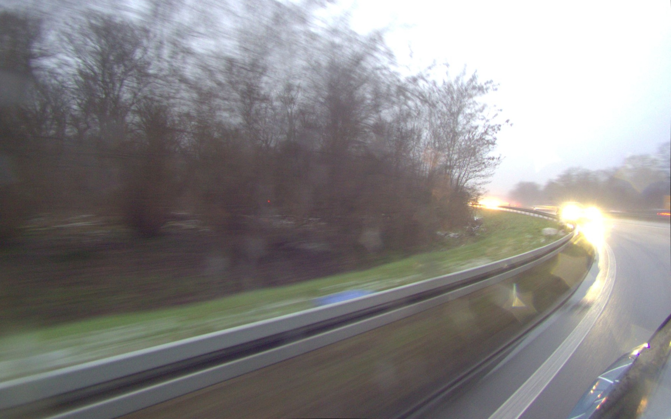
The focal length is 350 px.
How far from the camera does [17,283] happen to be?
7.24 meters

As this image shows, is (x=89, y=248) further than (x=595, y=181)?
Yes

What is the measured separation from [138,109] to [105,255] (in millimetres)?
5309

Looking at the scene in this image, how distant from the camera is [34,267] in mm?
8070

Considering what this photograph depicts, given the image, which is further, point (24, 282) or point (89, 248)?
point (89, 248)

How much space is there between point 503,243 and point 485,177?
24889mm

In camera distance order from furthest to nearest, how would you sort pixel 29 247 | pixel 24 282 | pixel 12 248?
1. pixel 29 247
2. pixel 12 248
3. pixel 24 282

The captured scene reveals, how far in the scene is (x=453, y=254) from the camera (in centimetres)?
725

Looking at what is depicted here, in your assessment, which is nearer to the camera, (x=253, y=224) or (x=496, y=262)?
(x=496, y=262)

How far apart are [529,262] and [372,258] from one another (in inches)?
271

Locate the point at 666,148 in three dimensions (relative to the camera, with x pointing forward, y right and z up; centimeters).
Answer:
(5940, 5755, 945)

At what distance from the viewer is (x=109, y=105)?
6711 millimetres

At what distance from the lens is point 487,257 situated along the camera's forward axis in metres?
7.33

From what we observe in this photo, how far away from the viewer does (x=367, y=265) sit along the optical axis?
12093 mm

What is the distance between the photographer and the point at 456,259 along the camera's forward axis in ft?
22.5

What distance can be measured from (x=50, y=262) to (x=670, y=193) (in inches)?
3221

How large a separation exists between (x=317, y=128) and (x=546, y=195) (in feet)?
21.9

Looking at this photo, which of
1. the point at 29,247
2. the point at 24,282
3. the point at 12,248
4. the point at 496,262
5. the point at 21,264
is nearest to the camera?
the point at 496,262

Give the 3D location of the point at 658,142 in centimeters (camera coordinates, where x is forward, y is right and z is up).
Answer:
(5994, 5667, 1042)

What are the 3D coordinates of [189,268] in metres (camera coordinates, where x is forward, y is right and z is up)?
(9.10, -3.72, -1.58)

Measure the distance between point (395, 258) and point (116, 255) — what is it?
9.22 m

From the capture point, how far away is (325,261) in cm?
1191

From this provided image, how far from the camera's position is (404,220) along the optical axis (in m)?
16.1
